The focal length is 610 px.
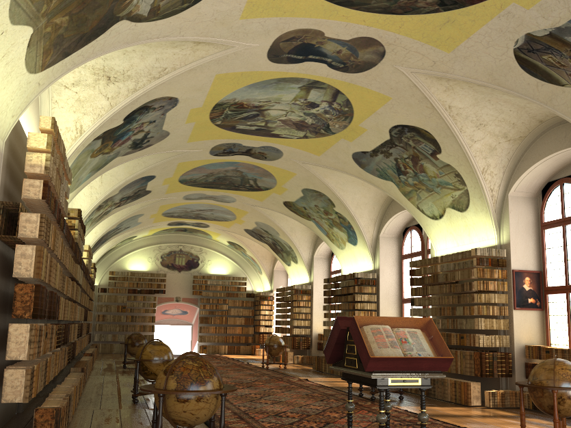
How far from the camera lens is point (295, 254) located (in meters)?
31.0

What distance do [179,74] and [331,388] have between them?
10.2 meters

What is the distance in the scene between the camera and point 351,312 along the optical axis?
889 inches

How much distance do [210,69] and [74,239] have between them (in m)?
6.50

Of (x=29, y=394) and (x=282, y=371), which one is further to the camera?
(x=282, y=371)

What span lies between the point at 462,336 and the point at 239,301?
24153mm

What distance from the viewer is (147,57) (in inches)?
467

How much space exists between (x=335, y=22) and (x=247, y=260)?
1143 inches

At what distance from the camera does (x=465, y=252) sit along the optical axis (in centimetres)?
1570

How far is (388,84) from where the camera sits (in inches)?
545

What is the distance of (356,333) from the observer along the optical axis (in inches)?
335

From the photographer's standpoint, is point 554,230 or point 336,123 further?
point 336,123

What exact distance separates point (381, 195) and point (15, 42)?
16.4 metres

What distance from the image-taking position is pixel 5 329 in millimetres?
9987

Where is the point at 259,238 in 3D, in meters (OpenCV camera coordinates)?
(-1.44, 1.38, 33.53)

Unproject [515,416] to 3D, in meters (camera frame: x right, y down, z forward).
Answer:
(4.97, 4.36, 12.99)

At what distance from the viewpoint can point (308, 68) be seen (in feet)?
44.5

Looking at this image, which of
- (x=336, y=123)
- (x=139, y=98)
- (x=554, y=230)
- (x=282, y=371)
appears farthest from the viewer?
(x=282, y=371)

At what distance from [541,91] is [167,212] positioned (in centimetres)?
2208

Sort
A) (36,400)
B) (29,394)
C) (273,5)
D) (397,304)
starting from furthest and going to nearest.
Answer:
(397,304) > (36,400) > (273,5) > (29,394)

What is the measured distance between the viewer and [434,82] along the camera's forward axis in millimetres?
13303

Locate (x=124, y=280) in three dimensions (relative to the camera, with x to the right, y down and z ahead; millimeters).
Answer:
(-9718, 4018, 36548)

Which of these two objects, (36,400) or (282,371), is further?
(282,371)
